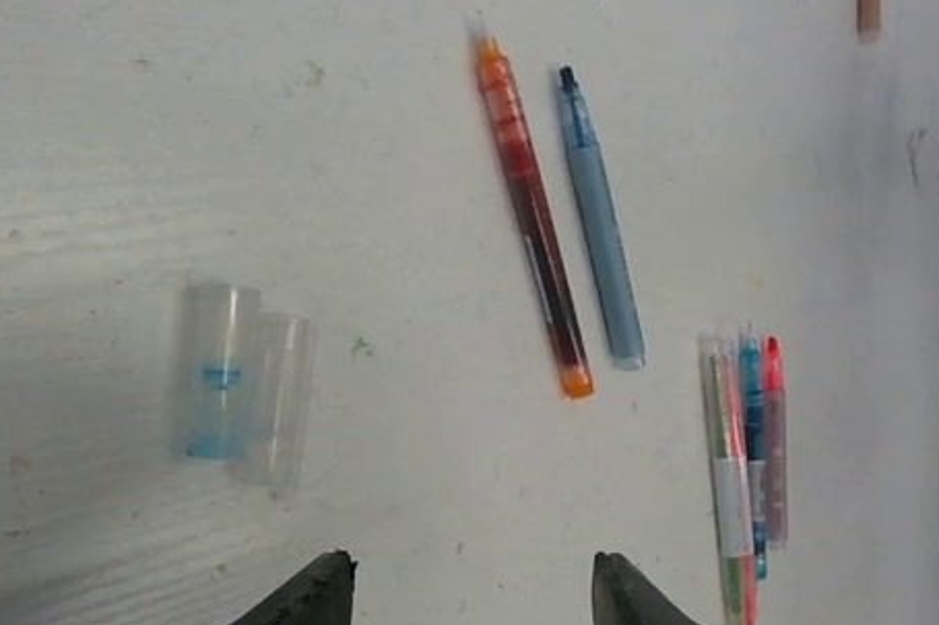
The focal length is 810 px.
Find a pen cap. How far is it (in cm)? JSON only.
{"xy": [221, 310], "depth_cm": 17.7}
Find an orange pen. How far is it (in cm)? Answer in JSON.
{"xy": [492, 62], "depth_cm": 23.4}
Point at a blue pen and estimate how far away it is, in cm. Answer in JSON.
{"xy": [578, 133], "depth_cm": 26.7}
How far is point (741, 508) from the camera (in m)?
0.36
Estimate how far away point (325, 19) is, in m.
0.20
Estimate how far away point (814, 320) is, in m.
0.43
